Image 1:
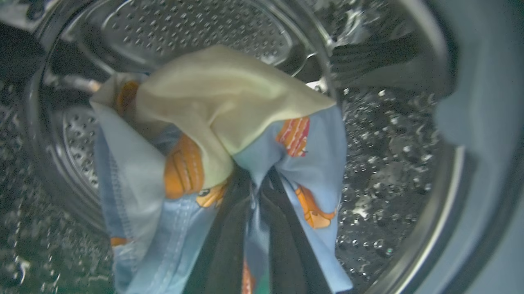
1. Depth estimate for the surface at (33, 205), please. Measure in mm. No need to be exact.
Approximately 238 mm.
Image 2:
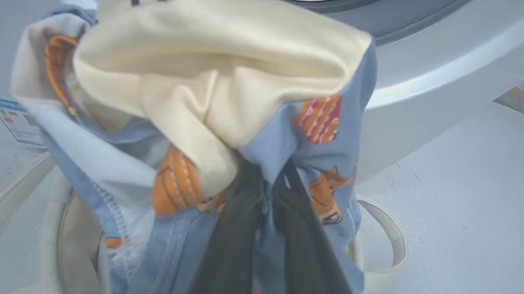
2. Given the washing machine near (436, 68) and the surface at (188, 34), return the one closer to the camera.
The surface at (188, 34).
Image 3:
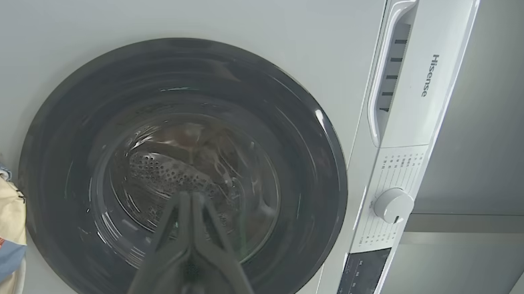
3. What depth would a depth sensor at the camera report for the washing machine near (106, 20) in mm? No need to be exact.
Approximately 402 mm.
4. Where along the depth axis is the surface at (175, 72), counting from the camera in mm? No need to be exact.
Approximately 418 mm.
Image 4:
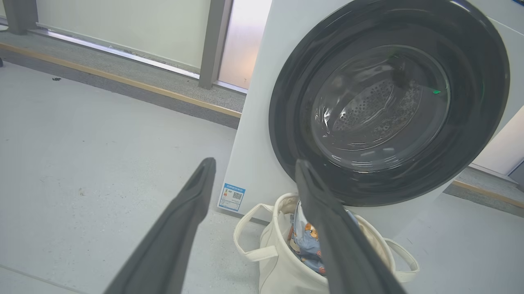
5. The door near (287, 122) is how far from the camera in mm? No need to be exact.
Approximately 487 mm.
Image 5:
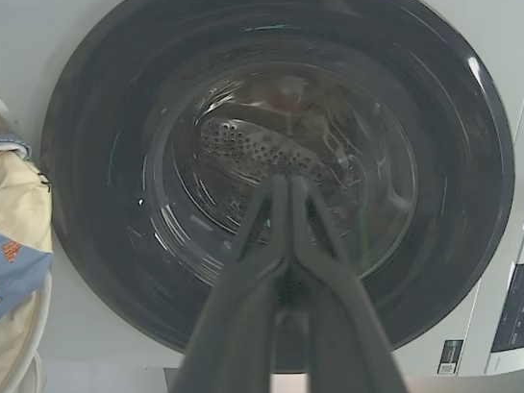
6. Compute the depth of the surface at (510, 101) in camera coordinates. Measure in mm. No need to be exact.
Approximately 451 mm.
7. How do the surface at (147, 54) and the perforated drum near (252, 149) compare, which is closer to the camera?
The surface at (147, 54).
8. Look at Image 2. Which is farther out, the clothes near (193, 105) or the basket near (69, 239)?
The basket.
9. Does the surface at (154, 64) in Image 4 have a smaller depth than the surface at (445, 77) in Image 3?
No.
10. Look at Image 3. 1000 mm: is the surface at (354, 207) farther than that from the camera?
No.
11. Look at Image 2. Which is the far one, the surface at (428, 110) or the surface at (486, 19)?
The surface at (428, 110).
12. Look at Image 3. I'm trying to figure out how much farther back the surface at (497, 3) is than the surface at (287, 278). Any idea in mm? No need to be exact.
Approximately 754 mm.
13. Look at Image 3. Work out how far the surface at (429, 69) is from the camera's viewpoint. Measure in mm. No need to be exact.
Approximately 493 mm.
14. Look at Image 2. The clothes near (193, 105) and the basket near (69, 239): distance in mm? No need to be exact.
Approximately 220 mm.
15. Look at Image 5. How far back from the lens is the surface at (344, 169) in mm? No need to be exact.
Approximately 547 mm.
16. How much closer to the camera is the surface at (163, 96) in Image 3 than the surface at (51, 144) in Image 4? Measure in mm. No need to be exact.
299 mm.
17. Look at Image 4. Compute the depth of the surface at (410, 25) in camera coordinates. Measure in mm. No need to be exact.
Approximately 347 mm.
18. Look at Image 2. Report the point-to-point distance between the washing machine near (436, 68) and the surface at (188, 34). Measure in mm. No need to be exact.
Approximately 303 mm.
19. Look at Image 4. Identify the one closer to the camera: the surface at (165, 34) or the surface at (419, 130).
The surface at (419, 130).
